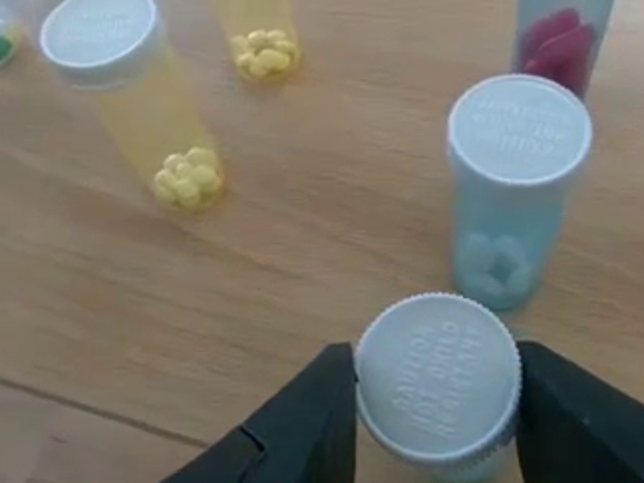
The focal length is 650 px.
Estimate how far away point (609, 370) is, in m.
0.16
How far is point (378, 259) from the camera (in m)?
0.18
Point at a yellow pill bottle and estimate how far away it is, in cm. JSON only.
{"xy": [104, 42], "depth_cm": 13.9}
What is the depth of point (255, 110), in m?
0.21
